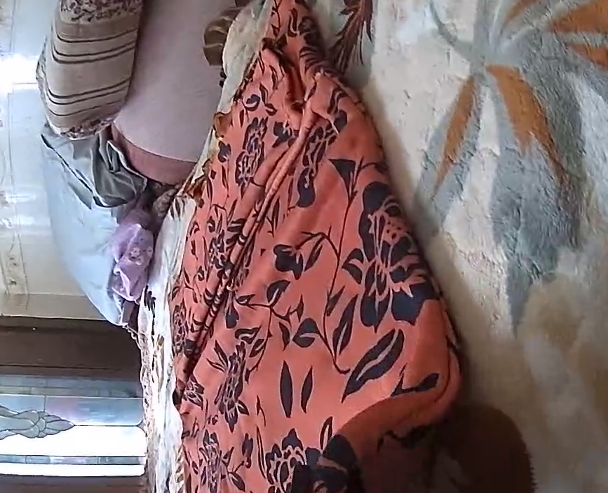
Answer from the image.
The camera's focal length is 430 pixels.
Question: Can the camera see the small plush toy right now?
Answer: No.

Question: Where in the image do you see an orange garment, and how far from the camera (in inches)? If it isn't there, say "N/A".
Answer: (313, 260), 10 in

